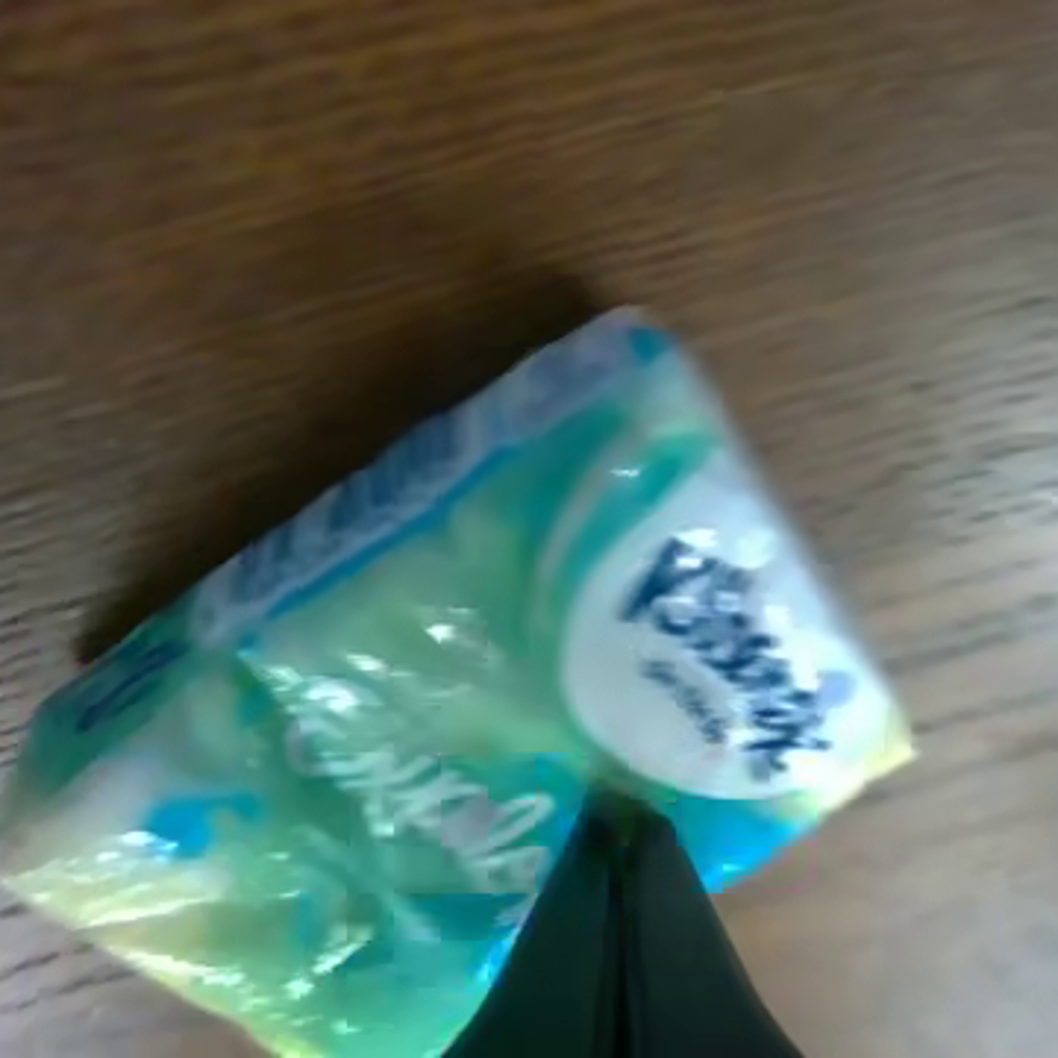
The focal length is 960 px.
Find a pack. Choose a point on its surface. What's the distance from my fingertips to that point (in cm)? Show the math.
Where the fingertips would meet: pixel (622, 868), depth: about 9.5 cm
Pack: pixel (451, 692), depth: about 8.0 cm
Ahead = object depth - fingertip depth = 8.0 - 9.5 = -1.5 cm
Right of the fingertips: about -1.4 cm
Down from the fingertips: about -2.0 cm
Total distance = sqrt(ahead^2 + right^2 + down^2) = sqrt((-1.5)^2 + (-1.4)^2 + (-2.0)^2) = 2.9 cm
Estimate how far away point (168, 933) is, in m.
0.084
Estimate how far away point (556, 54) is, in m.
0.086
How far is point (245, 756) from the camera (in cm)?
8.0
